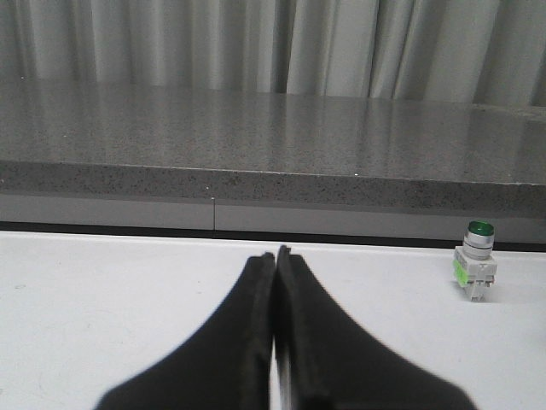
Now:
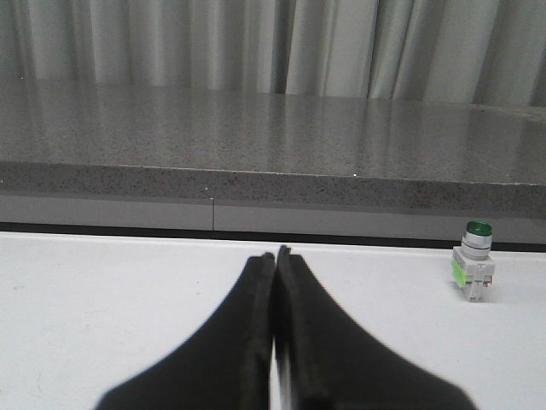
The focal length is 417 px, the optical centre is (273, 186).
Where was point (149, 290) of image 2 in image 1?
[150, 290]
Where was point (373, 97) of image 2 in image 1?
[374, 97]
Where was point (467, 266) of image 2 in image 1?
[469, 266]
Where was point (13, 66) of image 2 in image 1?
[13, 65]
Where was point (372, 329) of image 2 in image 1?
[373, 328]
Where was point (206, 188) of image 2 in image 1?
[206, 187]
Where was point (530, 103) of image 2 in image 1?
[531, 103]
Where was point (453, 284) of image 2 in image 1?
[455, 283]
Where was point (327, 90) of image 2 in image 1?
[327, 90]
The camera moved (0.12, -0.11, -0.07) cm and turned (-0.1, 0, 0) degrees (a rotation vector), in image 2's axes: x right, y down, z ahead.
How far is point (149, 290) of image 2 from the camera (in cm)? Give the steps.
Match in image 1: (150, 290)
Lens distortion: small
With the camera's turn undone = (150, 290) rotated by (0.1, 0, 0) degrees = (150, 289)
Parallax in x = 150 − 149 = 1 px, too small to triangulate
Depth ≈ 43.5 cm
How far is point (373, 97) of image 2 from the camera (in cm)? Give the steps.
Match in image 1: (374, 97)
Lens distortion: small
With the camera's turn undone = (374, 97) rotated by (0.1, 0, 0) degrees = (374, 96)
Parallax in x = 374 − 373 = 1 px, too small to triangulate
Depth ≈ 109.4 cm
